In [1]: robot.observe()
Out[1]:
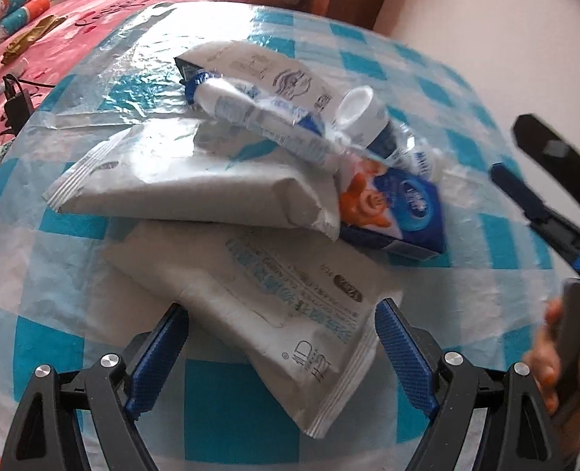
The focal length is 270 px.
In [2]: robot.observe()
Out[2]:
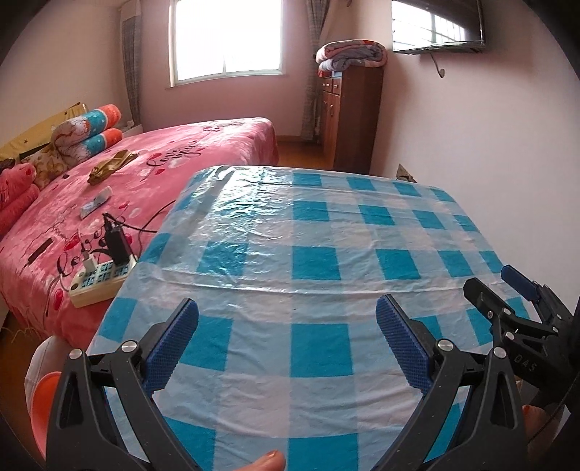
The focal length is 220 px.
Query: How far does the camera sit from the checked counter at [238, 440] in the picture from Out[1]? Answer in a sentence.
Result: The checked counter at [238, 440] in the picture from Out[1] is at a depth of 98 mm.
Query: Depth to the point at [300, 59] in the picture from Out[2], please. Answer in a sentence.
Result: In camera coordinates, the point at [300, 59] in the picture from Out[2] has a depth of 1917 mm.
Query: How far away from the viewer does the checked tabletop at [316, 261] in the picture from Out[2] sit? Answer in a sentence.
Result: The checked tabletop at [316, 261] in the picture from Out[2] is at a depth of 271 mm.
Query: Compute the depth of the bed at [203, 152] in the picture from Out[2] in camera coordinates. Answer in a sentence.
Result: Relative to the camera, the bed at [203, 152] in the picture from Out[2] sits at a depth of 848 mm.
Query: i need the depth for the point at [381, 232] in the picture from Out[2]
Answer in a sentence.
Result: Along the camera's viewing axis, the point at [381, 232] in the picture from Out[2] is 319 mm out.
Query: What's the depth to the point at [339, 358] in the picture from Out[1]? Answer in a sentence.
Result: The z-distance from the camera to the point at [339, 358] in the picture from Out[1] is 110 mm.
